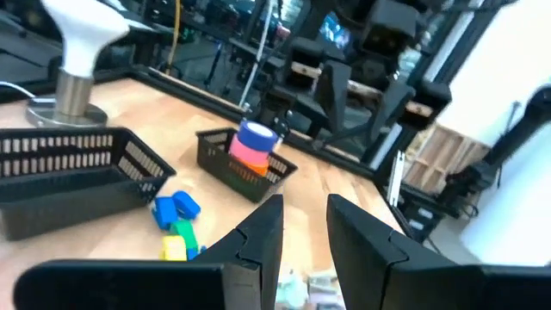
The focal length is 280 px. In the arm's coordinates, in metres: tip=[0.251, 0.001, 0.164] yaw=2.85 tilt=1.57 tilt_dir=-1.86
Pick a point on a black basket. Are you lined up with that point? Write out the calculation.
Black basket: pixel (81, 175)
Spot straight below the gripper: below the picture
Gap right in the picture ≈ -0.192 m
Gap up in the picture ≈ 0.204 m
Picture right, in the arm's axes = (cos(yaw), sin(yaw)) = (cos(2.85), sin(2.85)) = (-0.958, 0.287)
Picture up, in the arm's axes = (-sin(yaw), cos(yaw)) = (-0.287, -0.958)
Move = gap right × picture right + gap up × picture up = -0.192 × (-0.958, 0.287) + 0.204 × (-0.287, -0.958) = (0.125, -0.251) m
New position = tip + move = (0.251, 0.001) + (0.125, -0.251) = (0.376, -0.250) m
Length of the move = √(0.125² + (-0.251)²) = 0.280 m
Lined up (within 0.02 m)? 0.280 ≥ 0.02, so no
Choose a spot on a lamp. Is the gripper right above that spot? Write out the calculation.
Lamp: pixel (90, 24)
Spot straight below the gripper: below the picture
Gap right in the picture ≈ -0.265 m
Gap up in the picture ≈ 0.289 m
Picture right, in the arm's axes = (cos(yaw), sin(yaw)) = (cos(2.85), sin(2.85)) = (-0.958, 0.287)
Picture up, in the arm's axes = (-sin(yaw), cos(yaw)) = (-0.287, -0.958)
Move = gap right × picture right + gap up × picture up = -0.265 × (-0.958, 0.287) + 0.289 × (-0.287, -0.958) = (0.171, -0.353) m
New position = tip + move = (0.251, 0.001) + (0.171, -0.353) = (0.422, -0.352) m
Length of the move = √(0.171² + (-0.353)²) = 0.392 m
Lined up (within 0.02 m)? 0.392 ≥ 0.02, so no
